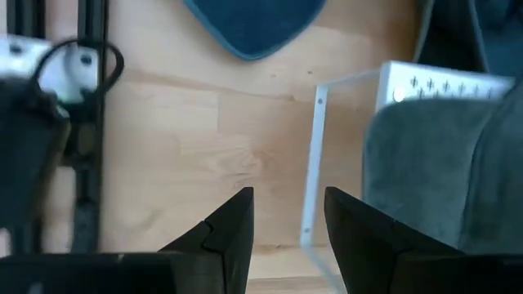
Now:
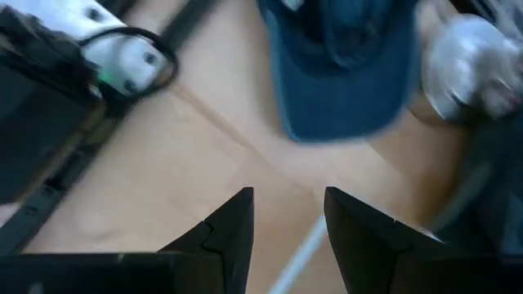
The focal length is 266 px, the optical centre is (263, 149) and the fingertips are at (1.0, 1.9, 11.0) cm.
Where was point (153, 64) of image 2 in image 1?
[92, 62]
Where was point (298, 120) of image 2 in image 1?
[239, 41]
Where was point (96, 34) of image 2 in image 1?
[38, 65]
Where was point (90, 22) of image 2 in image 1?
[21, 58]
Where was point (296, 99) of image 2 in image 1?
[226, 20]
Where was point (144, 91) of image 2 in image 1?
[100, 90]
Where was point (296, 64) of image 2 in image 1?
out of view
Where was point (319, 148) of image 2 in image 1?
[277, 55]
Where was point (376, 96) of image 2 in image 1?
out of view
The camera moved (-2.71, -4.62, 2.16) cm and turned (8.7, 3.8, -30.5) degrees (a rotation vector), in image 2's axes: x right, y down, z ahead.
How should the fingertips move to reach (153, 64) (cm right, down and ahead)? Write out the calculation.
In image 1: (92, 62)
Lens distortion: small
With the camera's turn undone = (92, 62) rotated by (-8.7, -3.8, 30.5) degrees = (135, 25)
Shift in y = 25 - 64 = -39 px
Pixels from centre = 25 - 149 = -124 px
Depth = (focal length * move down - pixels from centre * move ahead) / shift = (266 * (-4.62) - (-124) * 2.16) / (-39) = (-1228.92 - (-267.84)) / (-39) = -961.08 / (-39) = 24.6 cm
Right of the camera = (x - centre x) * depth / focal length = (153 - 263) * 24.6 / 266 = -10.2 cm
Down from the camera = (y - centre y) * depth / focal length = (64 - 149) * 24.6 / 266 = -7.9 cm
Offset = (right, down, depth) - fingertips = (-10.2, -7.9, 24.6) - (1.0, 1.9, 11.0) = (-11.2, -9.8, 13.6) cm
Between the fingers? no
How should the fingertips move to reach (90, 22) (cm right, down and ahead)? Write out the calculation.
In image 1: (21, 58)
Lens distortion: small
With the camera's turn undone = (21, 58) rotated by (-8.7, -3.8, 30.5) degrees = (77, -15)
Shift in y = -15 - 22 = -37 px
Pixels from centre = -15 - 149 = -164 px
Depth = (focal length * move down - pixels from centre * move ahead) / shift = (266 * (-4.62) - (-164) * 2.16) / (-37) = (-1228.92 - (-354.24)) / (-37) = -874.68 / (-37) = 23.6 cm
Right of the camera ≈ -15.6 cm
Down from the camera ≈ -11.5 cm
Offset = (right, down, depth) - fingertips = (-15.6, -11.5, 23.6) - (1.0, 1.9, 11.0) = (-16.6, -13.4, 12.6) cm
Between the fingers? no
